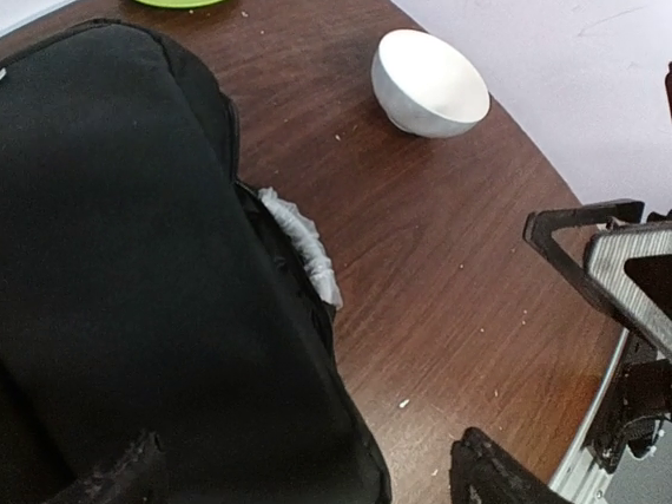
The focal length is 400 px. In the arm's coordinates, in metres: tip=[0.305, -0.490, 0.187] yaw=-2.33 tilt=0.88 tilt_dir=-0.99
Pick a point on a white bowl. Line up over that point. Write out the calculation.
White bowl: pixel (430, 80)
Going straight down, the gripper lands at: (286, 446)
Offset right in the picture ≈ 0.157 m
Offset up in the picture ≈ 0.310 m
Picture right, in the arm's axes = (cos(yaw), sin(yaw)) = (cos(-2.33), sin(-2.33)) = (-0.688, -0.725)
Picture up, in the arm's axes = (-sin(yaw), cos(yaw)) = (0.725, -0.688)
Move = offset right × picture right + offset up × picture up = 0.157 × (-0.688, -0.725) + 0.310 × (0.725, -0.688) = (0.117, -0.327) m
New position = tip + move = (0.305, -0.490) + (0.117, -0.327) = (0.422, -0.817) m
Distance to move = √(0.117² + (-0.327)²) = 0.347 m
Lined up already (within 0.02 m)? 0.347 ≥ 0.02, so no
